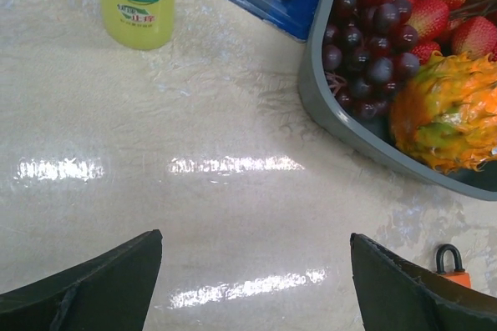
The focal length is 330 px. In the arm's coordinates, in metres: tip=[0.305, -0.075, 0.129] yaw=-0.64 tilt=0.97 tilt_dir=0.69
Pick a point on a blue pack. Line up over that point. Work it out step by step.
Blue pack: pixel (267, 3)
Going straight down, the gripper lands at: (210, 227)
Error right in the image: about 0.045 m
Error up in the image: about 0.196 m
Image right, in the arm's axes = (cos(yaw), sin(yaw)) = (cos(-0.64), sin(-0.64)) = (0.802, -0.597)
Image up, in the arm's axes = (-sin(yaw), cos(yaw)) = (0.597, 0.802)
Move = error right * image right + error up * image up = 0.045 * (0.802, -0.597) + 0.196 * (0.597, 0.802) = (0.153, 0.130) m
Goal = tip + move = (0.305, -0.075) + (0.153, 0.130) = (0.458, 0.055) m
Distance to move = sqrt(0.153^2 + 0.130^2) = 0.201 m
Lined up before moving (within 0.02 m)? 0.201 >= 0.02, so no
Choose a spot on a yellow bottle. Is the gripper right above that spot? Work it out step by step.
Yellow bottle: pixel (138, 12)
Going straight down, the gripper lands at: (210, 227)
Error right in the image: about -0.057 m
Error up in the image: about 0.136 m
Image right, in the arm's axes = (cos(yaw), sin(yaw)) = (cos(-0.64), sin(-0.64)) = (0.802, -0.597)
Image up, in the arm's axes = (-sin(yaw), cos(yaw)) = (0.597, 0.802)
Move = error right * image right + error up * image up = -0.057 * (0.802, -0.597) + 0.136 * (0.597, 0.802) = (0.035, 0.143) m
Goal = tip + move = (0.305, -0.075) + (0.035, 0.143) = (0.340, 0.068) m
Distance to move = sqrt(0.035^2 + 0.143^2) = 0.147 m
Lined up (within 0.02 m)? 0.147 >= 0.02, so no
